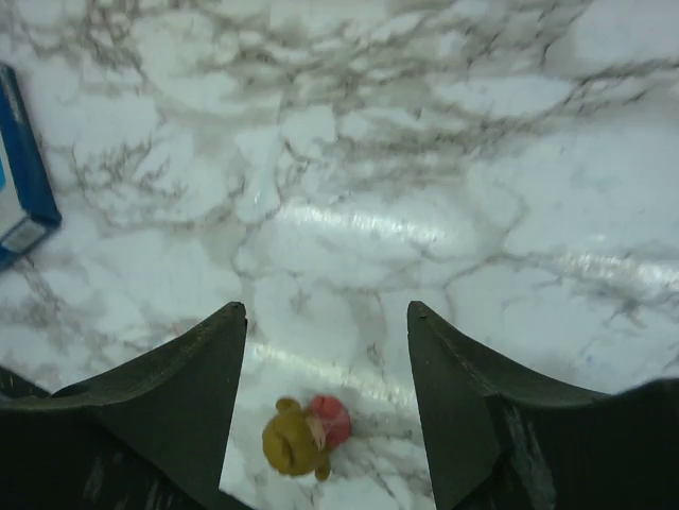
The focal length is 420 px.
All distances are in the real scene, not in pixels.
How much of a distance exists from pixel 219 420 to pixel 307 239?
0.569ft

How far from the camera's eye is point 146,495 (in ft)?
0.247

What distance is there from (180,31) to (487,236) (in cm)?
29.8

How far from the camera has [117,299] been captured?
340mm

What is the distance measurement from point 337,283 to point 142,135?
0.217 meters

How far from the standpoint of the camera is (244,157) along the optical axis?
0.305 metres

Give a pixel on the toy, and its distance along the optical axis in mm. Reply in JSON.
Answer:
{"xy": [302, 436], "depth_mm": 218}

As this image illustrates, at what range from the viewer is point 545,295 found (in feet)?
0.730

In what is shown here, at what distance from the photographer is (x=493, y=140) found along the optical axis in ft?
0.789

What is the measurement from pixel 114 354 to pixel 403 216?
0.848 feet

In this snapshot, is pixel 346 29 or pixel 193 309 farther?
pixel 193 309

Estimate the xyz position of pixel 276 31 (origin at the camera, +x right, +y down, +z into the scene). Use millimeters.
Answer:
(-49, -166, 305)

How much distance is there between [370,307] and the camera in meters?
0.259

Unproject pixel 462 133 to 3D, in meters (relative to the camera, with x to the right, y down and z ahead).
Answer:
(0.071, -0.074, 0.248)

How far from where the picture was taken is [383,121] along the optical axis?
0.267 m

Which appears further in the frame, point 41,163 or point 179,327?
point 41,163

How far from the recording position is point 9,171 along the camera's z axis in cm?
35.9

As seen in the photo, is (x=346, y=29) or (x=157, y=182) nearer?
(x=346, y=29)
